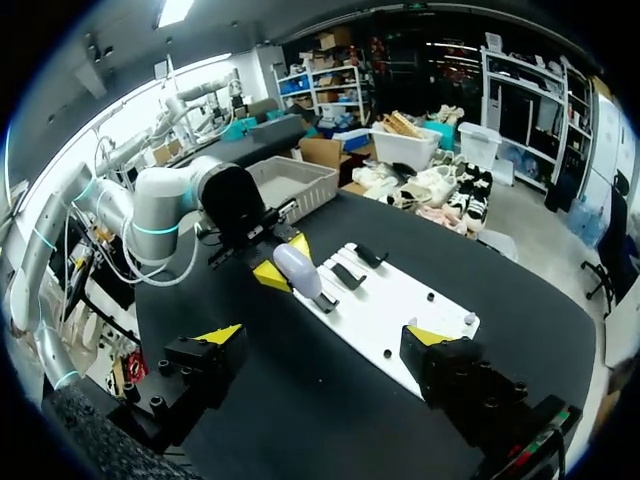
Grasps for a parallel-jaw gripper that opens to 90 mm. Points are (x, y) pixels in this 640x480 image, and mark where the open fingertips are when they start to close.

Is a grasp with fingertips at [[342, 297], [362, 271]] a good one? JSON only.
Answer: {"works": true}

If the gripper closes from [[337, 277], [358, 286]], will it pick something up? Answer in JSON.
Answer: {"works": false, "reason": "too_narrow"}

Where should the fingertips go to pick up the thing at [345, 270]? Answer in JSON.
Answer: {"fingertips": [[339, 289], [355, 273]]}

